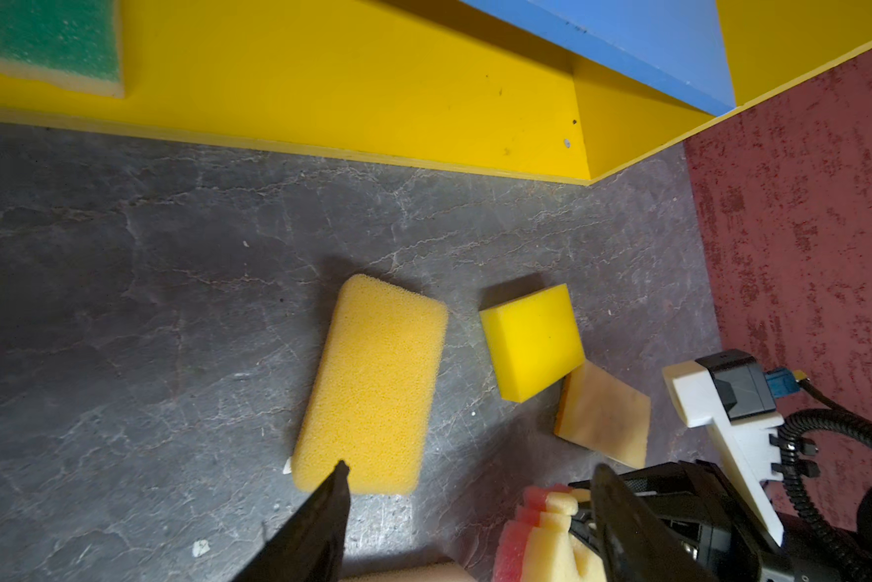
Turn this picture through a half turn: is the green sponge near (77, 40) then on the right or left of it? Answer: Right
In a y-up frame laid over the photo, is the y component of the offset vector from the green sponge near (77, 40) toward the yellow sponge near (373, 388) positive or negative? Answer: Negative
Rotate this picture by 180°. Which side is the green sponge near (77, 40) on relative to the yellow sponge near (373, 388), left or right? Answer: Right
